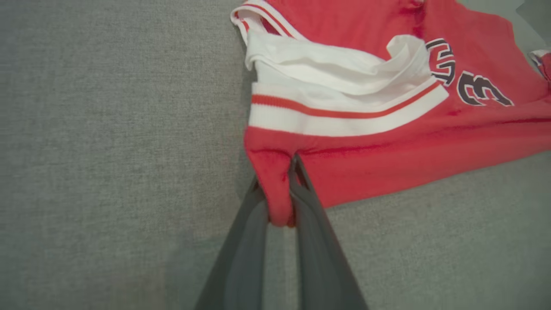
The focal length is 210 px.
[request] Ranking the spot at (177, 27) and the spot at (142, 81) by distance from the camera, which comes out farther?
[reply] Farther: the spot at (177, 27)
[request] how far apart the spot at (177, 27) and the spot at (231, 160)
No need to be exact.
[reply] Straight line: 111 mm.
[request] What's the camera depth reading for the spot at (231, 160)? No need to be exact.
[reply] About 131 mm.
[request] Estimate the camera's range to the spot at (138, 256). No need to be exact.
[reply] Looks like 106 mm.
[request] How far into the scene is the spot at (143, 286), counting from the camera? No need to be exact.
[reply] It's about 103 mm away.
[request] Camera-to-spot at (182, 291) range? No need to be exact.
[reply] Roughly 107 mm.
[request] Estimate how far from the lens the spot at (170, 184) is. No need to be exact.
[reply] About 119 mm from the camera.
